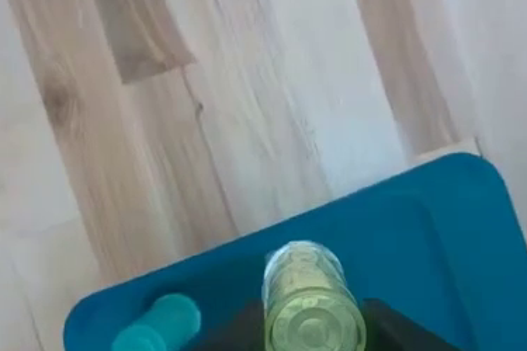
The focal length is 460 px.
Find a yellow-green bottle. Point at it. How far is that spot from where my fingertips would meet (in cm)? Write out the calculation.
Where the fingertips would meet: at (314, 317), depth ≈ 10.9 cm
Yellow-green bottle: at (315, 336), depth ≈ 9.7 cm
Forward = object depth − fingertip depth = 9.7 − 10.9 = -1.2 cm
Right of the fingertips ≈ -0.1 cm
Down from the fingertips ≈ 0.2 cm
Distance = √(forward² + right² + down²) = √((-1.2)² + (-0.1)² + 0.2²) = 1.2 cm
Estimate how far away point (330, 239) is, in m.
0.245
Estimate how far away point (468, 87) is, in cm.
24.3
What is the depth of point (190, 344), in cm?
24.3
